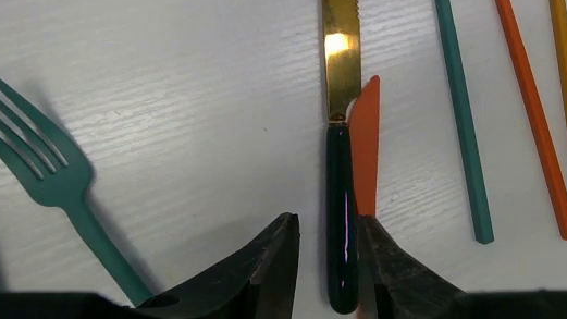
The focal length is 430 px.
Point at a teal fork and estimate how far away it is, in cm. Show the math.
Location: (46, 160)
Opposite edges: (48, 206), (90, 168)
Size in pixels = sqrt((90 - 48)^2 + (206 - 168)^2) = 57 px
Actual size ≈ 2.0 cm
Distance = focal length * actual size / size in pixels = 430 * 2.0 / 57 = 15.1 cm
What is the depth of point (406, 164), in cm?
19.4
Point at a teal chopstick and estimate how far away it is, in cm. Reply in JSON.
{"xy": [446, 26], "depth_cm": 19.0}
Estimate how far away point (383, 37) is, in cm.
18.5
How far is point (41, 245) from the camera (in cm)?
15.8
